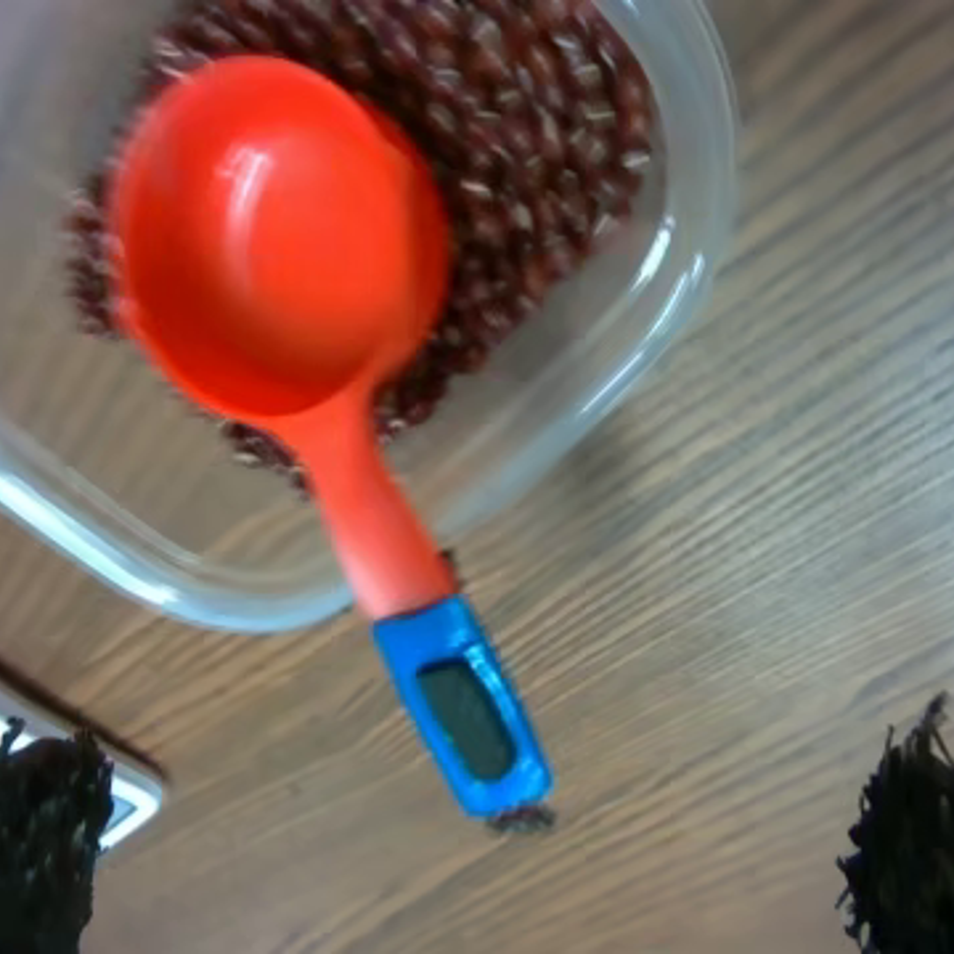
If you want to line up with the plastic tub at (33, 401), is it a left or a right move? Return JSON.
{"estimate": "left"}
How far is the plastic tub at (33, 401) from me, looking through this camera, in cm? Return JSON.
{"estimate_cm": 26.1}
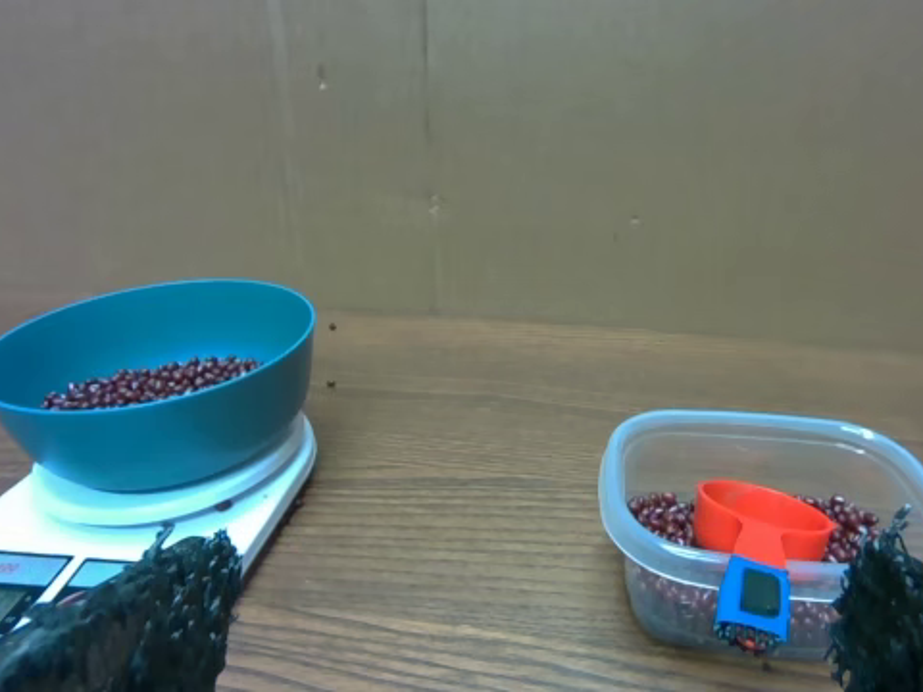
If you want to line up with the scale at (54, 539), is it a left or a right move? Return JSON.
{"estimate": "left"}
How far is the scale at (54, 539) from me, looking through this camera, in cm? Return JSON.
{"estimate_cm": 31.2}
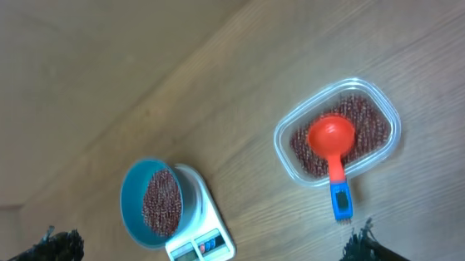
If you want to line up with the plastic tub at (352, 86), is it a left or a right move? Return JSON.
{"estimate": "right"}
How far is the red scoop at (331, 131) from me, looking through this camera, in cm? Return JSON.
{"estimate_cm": 38.9}
